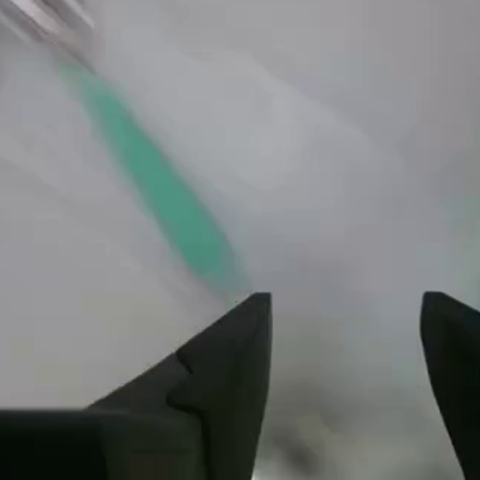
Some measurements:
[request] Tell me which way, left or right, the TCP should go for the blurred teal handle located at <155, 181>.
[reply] left
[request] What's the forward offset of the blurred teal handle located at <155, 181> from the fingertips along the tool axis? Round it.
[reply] approximately 12 centimeters
